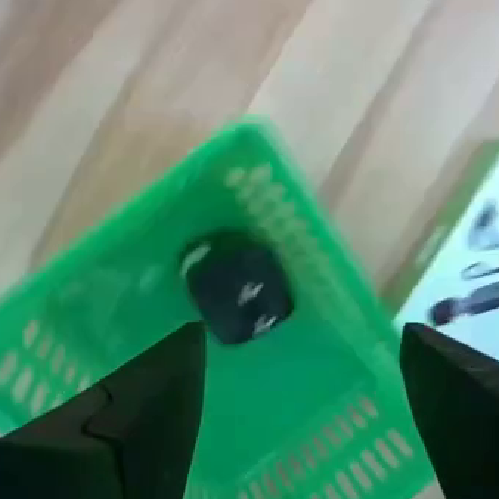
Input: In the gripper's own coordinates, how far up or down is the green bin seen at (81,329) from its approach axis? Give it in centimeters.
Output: The gripper should go 4.0 cm down.
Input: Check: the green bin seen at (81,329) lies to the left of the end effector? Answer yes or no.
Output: Yes.
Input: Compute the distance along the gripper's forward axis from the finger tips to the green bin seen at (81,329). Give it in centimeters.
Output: Close to 8.1 cm.
